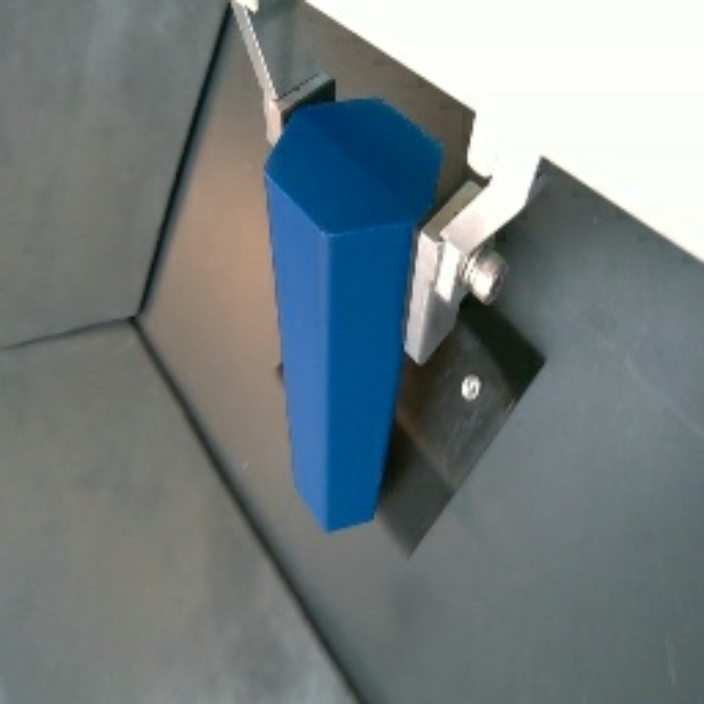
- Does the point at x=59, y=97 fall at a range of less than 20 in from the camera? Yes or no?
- yes
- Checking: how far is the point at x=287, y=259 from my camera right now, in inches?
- Roughly 4.9 in.
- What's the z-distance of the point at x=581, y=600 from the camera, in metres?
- It's 0.228 m away.
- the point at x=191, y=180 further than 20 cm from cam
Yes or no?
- yes
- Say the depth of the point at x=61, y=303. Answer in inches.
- Approximately 15.9 in.
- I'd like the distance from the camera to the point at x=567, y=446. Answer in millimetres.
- Roughly 224 mm from the viewpoint.
